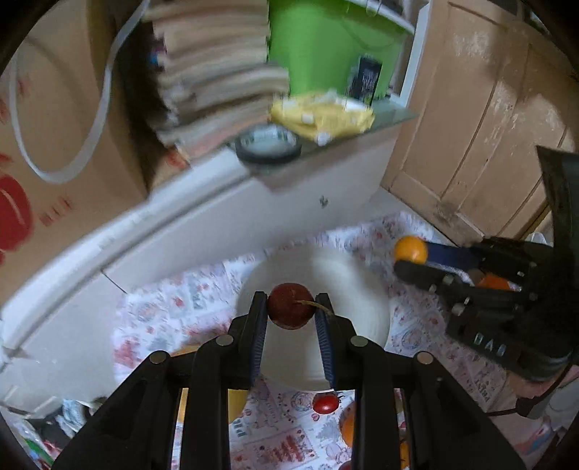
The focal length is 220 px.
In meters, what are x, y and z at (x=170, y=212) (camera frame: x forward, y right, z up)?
(0.251, -0.149, 0.037)

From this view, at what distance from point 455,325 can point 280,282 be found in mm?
232

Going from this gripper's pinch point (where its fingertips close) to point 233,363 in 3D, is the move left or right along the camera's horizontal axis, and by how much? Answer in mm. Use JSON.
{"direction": "left", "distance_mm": 20}

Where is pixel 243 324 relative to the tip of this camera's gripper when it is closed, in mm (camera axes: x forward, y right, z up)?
(-38, -20, -2)

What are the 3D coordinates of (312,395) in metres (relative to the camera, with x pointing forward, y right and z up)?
(0.215, 0.028, -0.182)

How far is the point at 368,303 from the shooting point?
0.279m

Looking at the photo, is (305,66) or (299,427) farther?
(305,66)

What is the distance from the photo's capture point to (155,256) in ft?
0.899

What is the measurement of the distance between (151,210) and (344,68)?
1.378ft

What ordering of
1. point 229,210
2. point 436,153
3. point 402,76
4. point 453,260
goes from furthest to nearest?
point 436,153, point 402,76, point 229,210, point 453,260

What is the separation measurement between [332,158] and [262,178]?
18.8 centimetres

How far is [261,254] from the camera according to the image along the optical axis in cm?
32.3

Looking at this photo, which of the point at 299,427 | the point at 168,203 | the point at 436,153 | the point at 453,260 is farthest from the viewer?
the point at 436,153

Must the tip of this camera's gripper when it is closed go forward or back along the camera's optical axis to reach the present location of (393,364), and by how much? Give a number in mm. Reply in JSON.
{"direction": "back", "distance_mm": 63}

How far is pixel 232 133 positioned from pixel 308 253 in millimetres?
210

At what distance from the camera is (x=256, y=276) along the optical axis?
0.283 m

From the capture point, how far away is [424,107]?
2.004 ft

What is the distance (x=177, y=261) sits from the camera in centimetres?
31.3

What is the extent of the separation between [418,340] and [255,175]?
1.122 feet

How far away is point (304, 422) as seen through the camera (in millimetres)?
193

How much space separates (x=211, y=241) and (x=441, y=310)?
0.387 m

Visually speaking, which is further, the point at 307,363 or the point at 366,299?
the point at 366,299

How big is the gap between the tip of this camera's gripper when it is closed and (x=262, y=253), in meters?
0.198

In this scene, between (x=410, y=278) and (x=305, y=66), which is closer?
(x=410, y=278)

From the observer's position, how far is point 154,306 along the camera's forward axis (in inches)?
10.24

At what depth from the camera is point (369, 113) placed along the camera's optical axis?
0.324m

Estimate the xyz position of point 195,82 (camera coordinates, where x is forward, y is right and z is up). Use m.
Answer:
(0.217, -0.122, 0.208)
